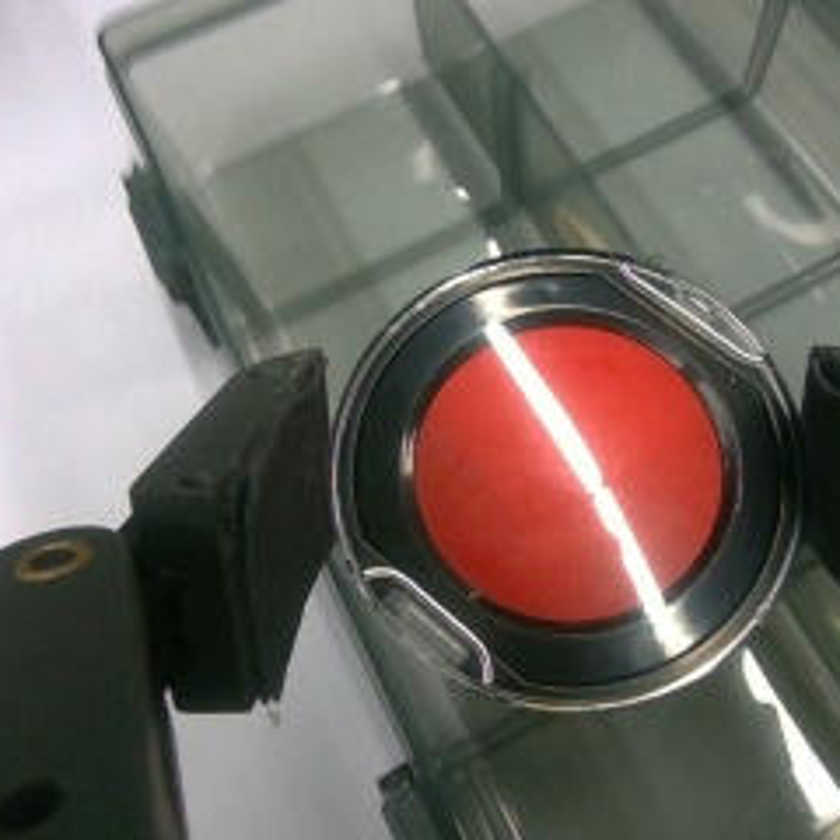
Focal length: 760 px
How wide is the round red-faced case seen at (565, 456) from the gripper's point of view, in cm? Approx. 5.5 cm
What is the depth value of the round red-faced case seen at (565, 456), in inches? Approx. 3.5 in
